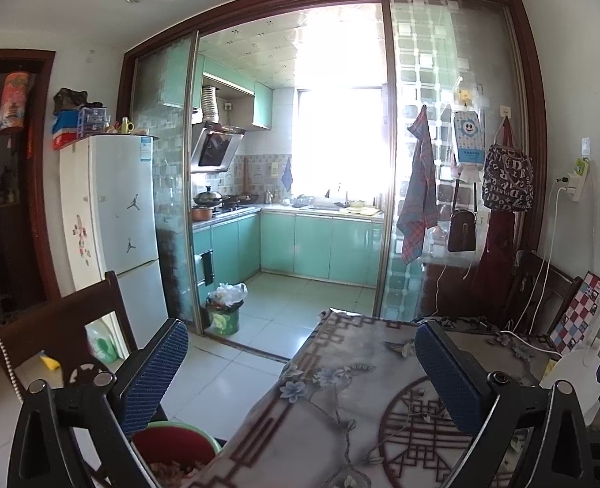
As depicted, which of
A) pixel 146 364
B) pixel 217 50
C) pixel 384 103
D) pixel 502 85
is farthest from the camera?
pixel 384 103

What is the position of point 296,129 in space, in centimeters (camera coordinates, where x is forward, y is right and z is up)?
(315.5, -3.8, 141.8)

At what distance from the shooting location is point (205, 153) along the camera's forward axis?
8.100 feet

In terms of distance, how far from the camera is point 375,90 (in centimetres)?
278.7

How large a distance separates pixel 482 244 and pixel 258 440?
121.4 centimetres

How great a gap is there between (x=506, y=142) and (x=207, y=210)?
7.014ft

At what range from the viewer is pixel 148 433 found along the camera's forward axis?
1.371 ft

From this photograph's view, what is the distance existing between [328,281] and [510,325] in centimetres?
210.8

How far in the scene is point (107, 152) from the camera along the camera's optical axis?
3.791 feet

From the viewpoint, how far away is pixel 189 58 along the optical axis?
141.5cm

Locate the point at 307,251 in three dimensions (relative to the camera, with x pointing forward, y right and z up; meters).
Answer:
(2.913, 0.080, -0.078)

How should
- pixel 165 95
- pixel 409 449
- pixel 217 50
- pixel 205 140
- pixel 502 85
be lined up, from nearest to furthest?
pixel 409 449
pixel 502 85
pixel 165 95
pixel 217 50
pixel 205 140

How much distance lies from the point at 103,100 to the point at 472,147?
2.347m

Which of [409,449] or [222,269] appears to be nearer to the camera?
[409,449]

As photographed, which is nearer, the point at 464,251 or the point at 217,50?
the point at 464,251

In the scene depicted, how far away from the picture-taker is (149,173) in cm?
148.7

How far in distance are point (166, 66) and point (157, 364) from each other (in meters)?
2.147

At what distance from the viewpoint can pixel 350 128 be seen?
2969mm

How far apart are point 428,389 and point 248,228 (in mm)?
2489

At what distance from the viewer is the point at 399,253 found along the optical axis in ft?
4.119

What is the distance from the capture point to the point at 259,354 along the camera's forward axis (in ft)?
5.603

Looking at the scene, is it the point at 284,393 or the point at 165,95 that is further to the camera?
the point at 165,95

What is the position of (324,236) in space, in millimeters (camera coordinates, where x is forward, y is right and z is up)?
(2808, 256, 80)
